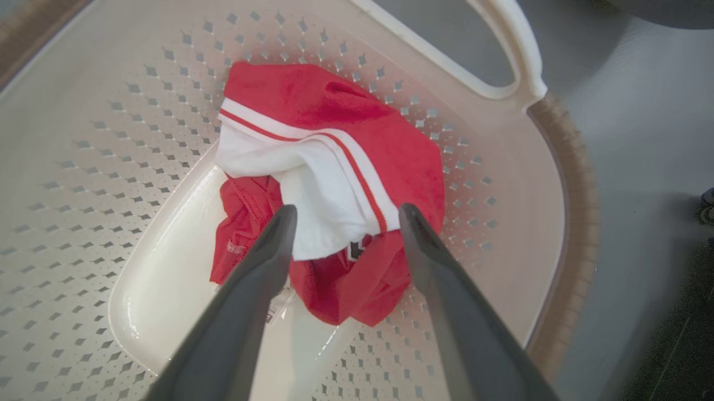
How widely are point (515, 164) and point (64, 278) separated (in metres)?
0.282

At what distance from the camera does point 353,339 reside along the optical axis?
0.210 metres

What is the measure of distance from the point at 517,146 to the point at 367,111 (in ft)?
0.267

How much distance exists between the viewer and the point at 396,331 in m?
0.178

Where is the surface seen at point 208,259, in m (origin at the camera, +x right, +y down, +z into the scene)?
(-0.128, 0.059, 0.234)

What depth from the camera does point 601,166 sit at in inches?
11.99

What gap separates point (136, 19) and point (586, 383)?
49.0 cm

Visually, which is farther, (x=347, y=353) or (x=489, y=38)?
(x=489, y=38)

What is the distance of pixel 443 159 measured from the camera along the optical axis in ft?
0.558

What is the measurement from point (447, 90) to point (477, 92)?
1.5 cm

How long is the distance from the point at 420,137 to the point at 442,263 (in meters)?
0.100

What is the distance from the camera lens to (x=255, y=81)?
177 mm

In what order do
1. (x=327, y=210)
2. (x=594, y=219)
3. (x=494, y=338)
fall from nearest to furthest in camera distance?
(x=494, y=338), (x=594, y=219), (x=327, y=210)

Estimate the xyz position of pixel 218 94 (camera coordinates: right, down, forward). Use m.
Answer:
(-0.101, -0.071, 0.196)

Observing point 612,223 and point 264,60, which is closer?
point 264,60

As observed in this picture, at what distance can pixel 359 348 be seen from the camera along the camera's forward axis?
19.9 centimetres

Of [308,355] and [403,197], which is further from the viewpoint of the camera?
[308,355]

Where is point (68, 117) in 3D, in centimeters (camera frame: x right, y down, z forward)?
(-13.7, -3.5, 12.2)

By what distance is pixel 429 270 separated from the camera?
0.074m

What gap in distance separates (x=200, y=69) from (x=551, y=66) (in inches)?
13.79

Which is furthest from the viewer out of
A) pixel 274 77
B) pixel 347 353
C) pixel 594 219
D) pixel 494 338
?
pixel 347 353

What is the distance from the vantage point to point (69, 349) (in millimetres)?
171

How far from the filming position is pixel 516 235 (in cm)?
13.1
